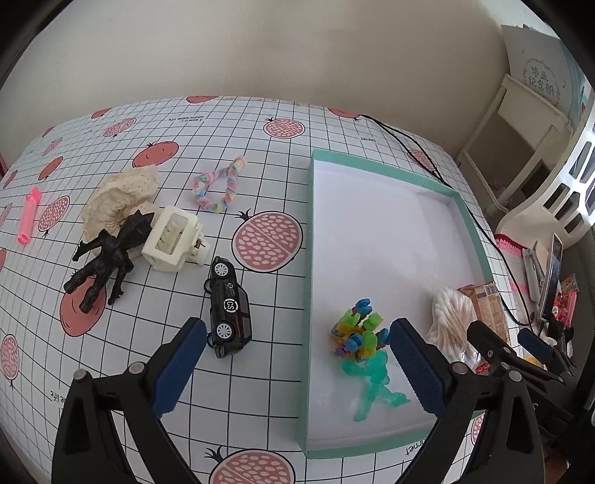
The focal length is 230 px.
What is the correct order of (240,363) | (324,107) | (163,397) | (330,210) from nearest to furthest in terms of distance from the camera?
(163,397)
(240,363)
(330,210)
(324,107)

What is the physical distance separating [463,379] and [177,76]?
0.63 meters

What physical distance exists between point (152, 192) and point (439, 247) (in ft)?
1.08

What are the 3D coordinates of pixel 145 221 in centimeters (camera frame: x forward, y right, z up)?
(15.6, -12.4, 2.8)

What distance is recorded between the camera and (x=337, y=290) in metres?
0.19

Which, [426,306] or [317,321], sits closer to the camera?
[317,321]

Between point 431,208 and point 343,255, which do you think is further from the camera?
point 431,208

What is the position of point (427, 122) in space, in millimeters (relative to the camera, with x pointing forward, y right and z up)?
(422, 321, 327)

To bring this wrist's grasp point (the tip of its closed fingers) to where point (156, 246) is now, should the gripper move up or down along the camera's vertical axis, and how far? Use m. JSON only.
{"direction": "up", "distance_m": 0.042}

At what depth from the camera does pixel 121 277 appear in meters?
0.15

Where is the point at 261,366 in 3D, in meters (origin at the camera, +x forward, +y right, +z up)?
(0.154, -0.025, -0.081)

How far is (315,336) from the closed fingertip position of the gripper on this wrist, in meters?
0.05

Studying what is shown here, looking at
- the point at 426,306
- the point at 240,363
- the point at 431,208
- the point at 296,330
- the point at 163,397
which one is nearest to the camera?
the point at 163,397

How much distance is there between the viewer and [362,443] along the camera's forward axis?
12.5 centimetres

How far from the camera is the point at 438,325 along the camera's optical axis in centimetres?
16.5

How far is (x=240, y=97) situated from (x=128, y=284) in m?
0.40

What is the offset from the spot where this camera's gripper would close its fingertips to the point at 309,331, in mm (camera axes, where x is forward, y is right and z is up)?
(14, 9, -14)

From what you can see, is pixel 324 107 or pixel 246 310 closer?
pixel 246 310

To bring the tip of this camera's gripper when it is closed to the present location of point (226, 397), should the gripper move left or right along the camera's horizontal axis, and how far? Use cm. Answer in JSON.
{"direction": "left", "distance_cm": 5.0}

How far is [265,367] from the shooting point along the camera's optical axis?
15.4 centimetres

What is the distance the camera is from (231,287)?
15.2 centimetres

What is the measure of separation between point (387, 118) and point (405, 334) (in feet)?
1.73

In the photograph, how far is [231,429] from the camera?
12.5 cm

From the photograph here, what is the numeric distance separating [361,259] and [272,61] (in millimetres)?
439

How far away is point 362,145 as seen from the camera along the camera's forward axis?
32.9 centimetres

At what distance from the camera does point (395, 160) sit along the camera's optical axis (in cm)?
32.9

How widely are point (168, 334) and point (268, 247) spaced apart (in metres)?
0.12
